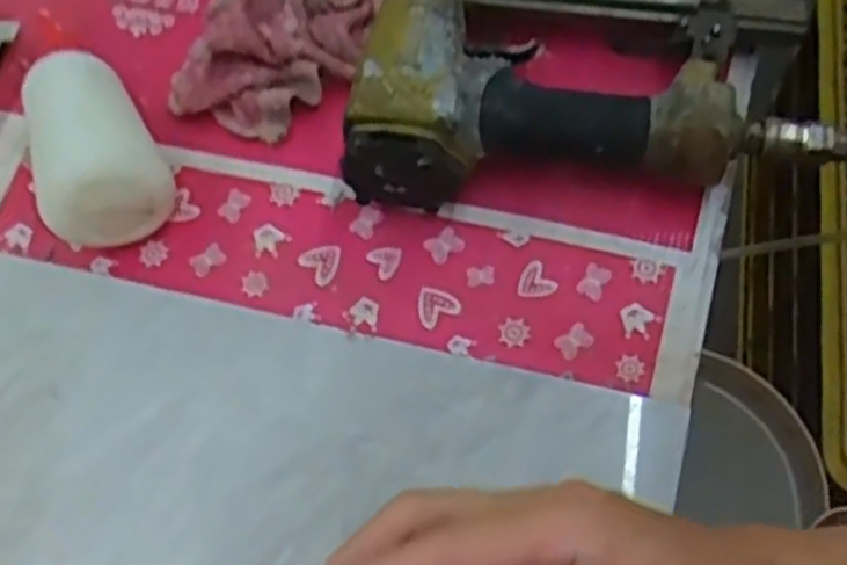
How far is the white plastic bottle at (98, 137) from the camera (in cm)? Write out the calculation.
Edges: (93, 54), (93, 248)
Physical size ≈ 10.1 cm
Size in the image = 248 − 54 = 194 px
Focal length ≈ 910 px
Distance from the camera = focal length × physical size ÷ size in the image = 910 × 10.1 ÷ 194 = 47.4 cm
